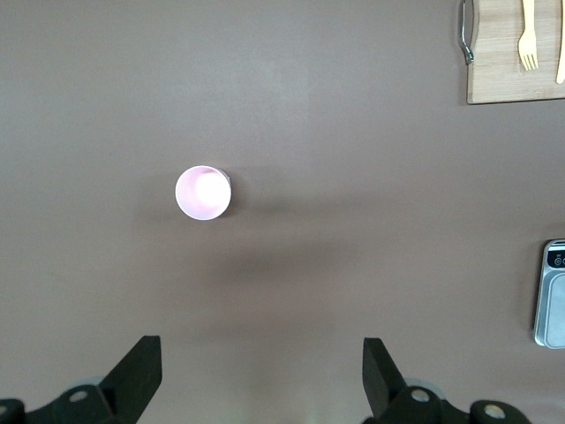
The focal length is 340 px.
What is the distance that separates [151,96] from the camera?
0.52 meters

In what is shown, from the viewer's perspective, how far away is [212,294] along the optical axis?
0.59 m

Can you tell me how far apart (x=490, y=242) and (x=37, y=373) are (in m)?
0.84

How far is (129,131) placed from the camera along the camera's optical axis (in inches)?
20.85

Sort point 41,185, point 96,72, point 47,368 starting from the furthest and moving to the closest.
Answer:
1. point 47,368
2. point 41,185
3. point 96,72

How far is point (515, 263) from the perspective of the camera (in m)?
0.60

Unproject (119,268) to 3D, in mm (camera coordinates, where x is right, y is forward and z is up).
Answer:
(-281, 578, -89)

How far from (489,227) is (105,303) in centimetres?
67.9

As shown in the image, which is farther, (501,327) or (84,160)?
(501,327)

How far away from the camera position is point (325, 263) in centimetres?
59.0

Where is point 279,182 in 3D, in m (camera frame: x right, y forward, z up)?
(-0.010, 0.556, 0.054)

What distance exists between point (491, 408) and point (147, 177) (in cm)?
54.2

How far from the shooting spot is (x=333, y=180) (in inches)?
22.00

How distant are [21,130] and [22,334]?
35.3cm

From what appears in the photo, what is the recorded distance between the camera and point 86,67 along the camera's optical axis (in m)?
0.51

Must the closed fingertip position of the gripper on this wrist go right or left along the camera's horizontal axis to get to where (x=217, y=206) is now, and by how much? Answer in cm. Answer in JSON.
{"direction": "left", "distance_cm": 9.4}

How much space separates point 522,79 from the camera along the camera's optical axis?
52.5 centimetres

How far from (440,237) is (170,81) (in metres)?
0.51

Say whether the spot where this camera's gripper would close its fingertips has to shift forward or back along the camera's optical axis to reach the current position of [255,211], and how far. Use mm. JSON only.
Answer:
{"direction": "forward", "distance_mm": 401}

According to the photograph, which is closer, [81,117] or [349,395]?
[81,117]

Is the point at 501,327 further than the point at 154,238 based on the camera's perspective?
Yes

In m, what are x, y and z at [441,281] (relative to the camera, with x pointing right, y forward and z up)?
(0.279, 0.606, -0.117)

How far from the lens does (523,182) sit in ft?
1.88

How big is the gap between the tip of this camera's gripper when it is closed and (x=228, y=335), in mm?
483

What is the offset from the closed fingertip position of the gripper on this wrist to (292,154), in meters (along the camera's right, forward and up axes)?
(0.022, 0.383, 0.161)

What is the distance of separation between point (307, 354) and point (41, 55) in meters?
0.65

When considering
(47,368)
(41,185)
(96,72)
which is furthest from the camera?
(47,368)
